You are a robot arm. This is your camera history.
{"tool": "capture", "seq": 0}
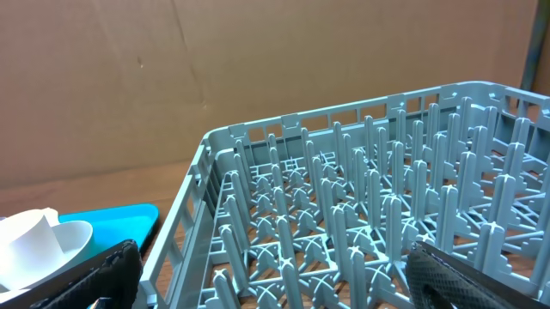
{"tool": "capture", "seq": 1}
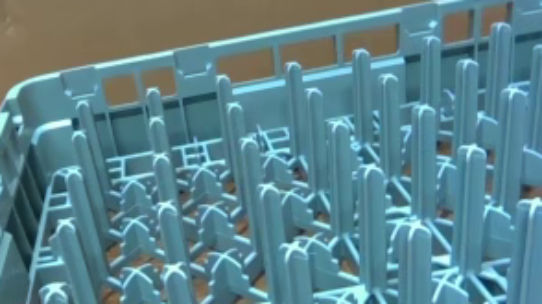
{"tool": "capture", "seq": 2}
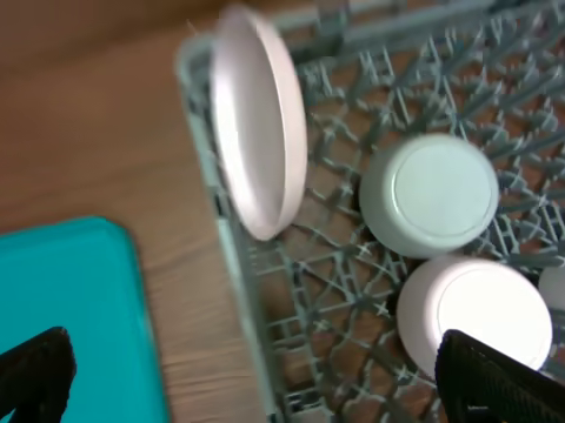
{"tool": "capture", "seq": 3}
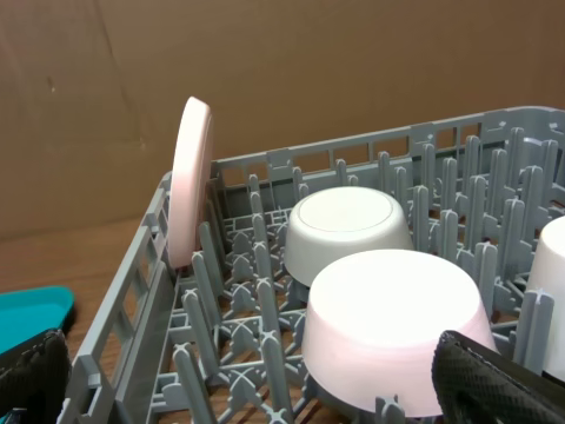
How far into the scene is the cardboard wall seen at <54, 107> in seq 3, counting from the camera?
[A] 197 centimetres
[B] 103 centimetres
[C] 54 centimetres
[C]
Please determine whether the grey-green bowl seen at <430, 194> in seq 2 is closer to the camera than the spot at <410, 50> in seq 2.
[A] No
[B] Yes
[B]
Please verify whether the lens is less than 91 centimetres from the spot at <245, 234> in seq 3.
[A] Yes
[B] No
[A]
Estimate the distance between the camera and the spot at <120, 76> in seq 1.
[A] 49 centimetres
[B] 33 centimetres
[A]
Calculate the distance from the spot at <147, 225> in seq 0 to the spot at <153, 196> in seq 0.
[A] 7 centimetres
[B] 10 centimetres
[B]
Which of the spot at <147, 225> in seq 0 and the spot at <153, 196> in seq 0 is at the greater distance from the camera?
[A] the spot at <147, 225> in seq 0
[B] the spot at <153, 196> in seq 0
[B]
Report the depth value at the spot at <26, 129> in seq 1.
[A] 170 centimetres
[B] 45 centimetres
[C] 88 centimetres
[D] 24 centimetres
[B]
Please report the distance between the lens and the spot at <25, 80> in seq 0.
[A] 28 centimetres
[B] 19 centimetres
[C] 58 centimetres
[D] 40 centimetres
[C]
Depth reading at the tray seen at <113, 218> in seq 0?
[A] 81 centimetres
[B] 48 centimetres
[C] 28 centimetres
[B]
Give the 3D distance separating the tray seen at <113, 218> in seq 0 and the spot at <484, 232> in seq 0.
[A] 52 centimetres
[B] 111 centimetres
[A]
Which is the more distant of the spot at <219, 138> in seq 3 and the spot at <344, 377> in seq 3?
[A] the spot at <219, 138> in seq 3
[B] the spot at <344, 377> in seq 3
[A]
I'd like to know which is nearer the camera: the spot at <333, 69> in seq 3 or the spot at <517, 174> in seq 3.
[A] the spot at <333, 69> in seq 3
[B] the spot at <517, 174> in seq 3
[B]
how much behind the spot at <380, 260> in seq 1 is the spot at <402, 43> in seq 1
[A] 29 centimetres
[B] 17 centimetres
[B]
